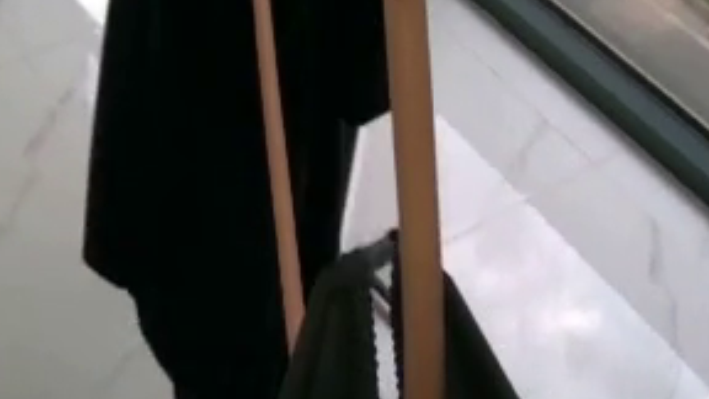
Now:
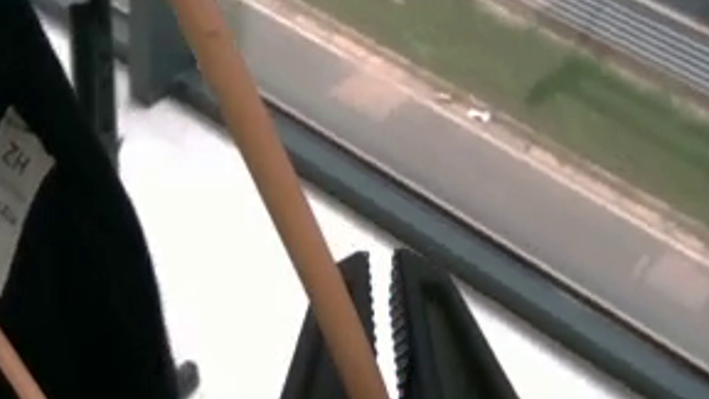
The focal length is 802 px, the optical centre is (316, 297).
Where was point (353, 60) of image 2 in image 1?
out of view
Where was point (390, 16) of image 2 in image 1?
out of view
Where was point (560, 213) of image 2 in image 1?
out of view
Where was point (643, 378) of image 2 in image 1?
out of view
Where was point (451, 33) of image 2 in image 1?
out of view
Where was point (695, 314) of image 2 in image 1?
out of view
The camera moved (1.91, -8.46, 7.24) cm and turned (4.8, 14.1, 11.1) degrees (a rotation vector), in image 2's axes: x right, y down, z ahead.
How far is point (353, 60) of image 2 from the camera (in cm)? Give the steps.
Match in image 1: out of view, so can't triangulate
Estimated depth ≈ 160.1 cm
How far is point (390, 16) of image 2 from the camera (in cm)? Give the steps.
Match in image 1: out of view, so can't triangulate
Estimated depth ≈ 149.6 cm
